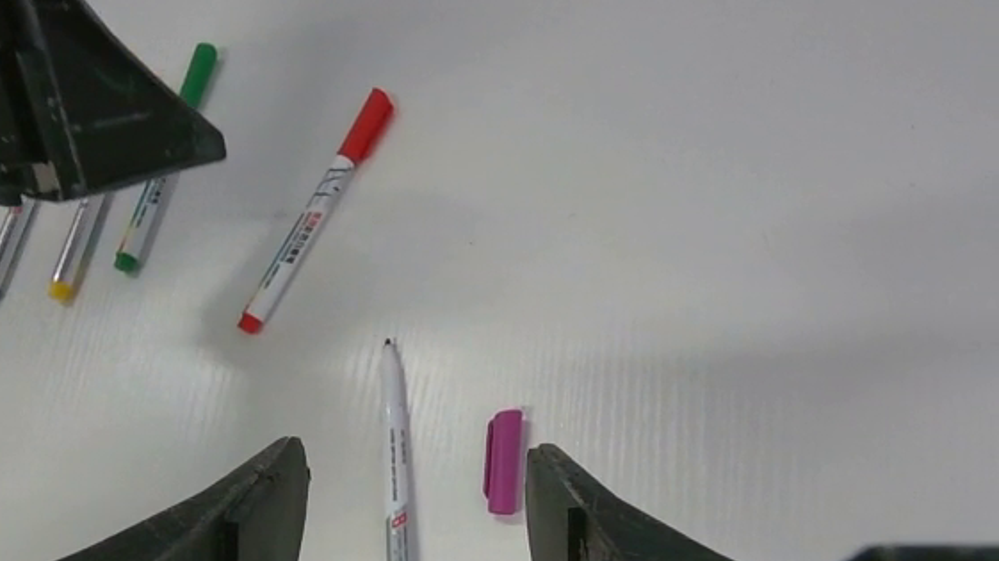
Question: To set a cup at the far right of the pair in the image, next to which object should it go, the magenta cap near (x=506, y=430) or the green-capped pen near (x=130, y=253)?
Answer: the magenta cap

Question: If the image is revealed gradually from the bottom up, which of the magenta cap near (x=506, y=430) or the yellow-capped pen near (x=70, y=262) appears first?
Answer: the magenta cap

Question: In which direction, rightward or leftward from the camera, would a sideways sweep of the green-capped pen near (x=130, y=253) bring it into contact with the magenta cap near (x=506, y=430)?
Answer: rightward

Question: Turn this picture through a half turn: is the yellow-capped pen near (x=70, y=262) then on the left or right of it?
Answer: right

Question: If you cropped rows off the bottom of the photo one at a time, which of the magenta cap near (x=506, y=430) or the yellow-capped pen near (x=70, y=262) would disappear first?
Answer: the magenta cap

